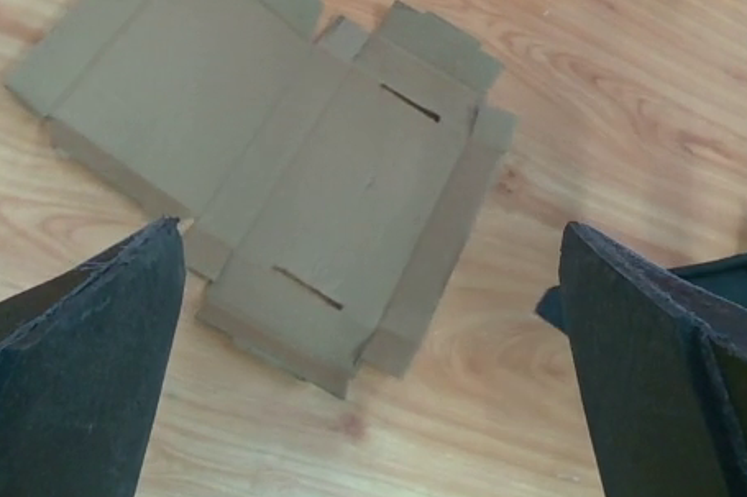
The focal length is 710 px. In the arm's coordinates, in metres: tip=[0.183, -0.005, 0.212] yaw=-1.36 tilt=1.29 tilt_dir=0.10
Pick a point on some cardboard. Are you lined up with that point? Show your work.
Cardboard: pixel (322, 143)
Where the gripper would land if lowered vertically: (194, 341)
Error right in the image ~ 0.058 m
Error up in the image ~ 0.108 m
Image right, in the arm's axes = (cos(yaw), sin(yaw)) = (cos(-1.36), sin(-1.36)) = (0.209, -0.978)
Image up, in the arm's axes = (-sin(yaw), cos(yaw)) = (0.978, 0.209)
Move = error right * image right + error up * image up = 0.058 * (0.209, -0.978) + 0.108 * (0.978, 0.209) = (0.118, -0.034) m
Goal = tip + move = (0.183, -0.005) + (0.118, -0.034) = (0.301, -0.039) m
Distance to move = sqrt(0.118**2 + (-0.034)**2) = 0.123 m
Lined up (within 0.02 m)? 0.123 >= 0.02, so no
